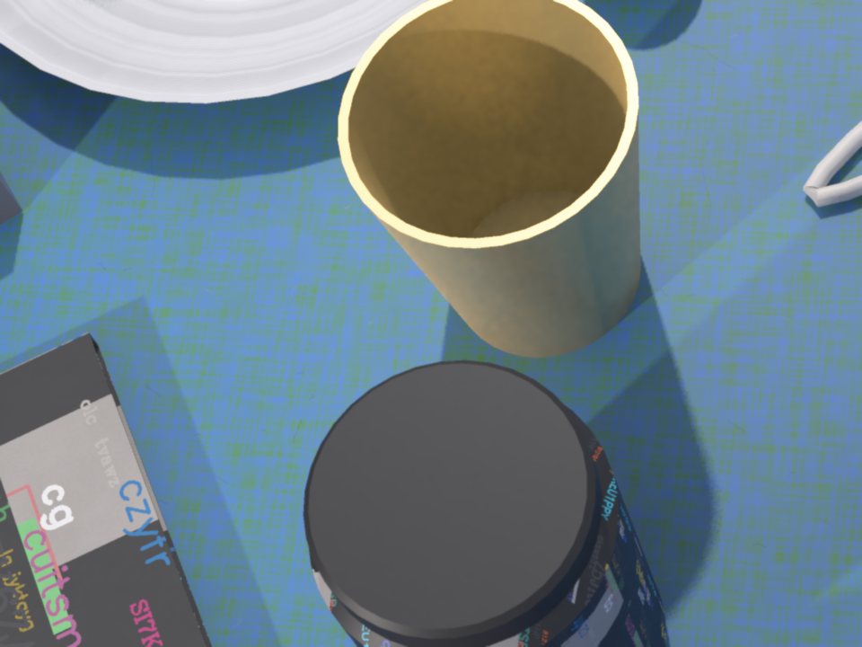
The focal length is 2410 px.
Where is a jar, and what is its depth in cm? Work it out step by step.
Pixel: (474, 519)
Opposite edges: (303, 503), (624, 503)
Span in the image = 624 − 303 = 321 px
Real span ≈ 8.7 cm
Depth = focal length × real span ÷ span in the image = 2410 × 8.7 ÷ 321 = 65.3 cm
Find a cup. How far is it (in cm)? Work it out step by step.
Pixel: (505, 162)
Opposite edges: (350, 180), (638, 176)
Span in the image = √((638 − 350)² + (180 − 176)²) = 288 px
Real span ≈ 8.8 cm
Depth = focal length × real span ÷ span in the image = 2410 × 8.8 ÷ 288 = 73.6 cm
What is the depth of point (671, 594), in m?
0.755
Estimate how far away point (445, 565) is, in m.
0.638
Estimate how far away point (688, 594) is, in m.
0.754
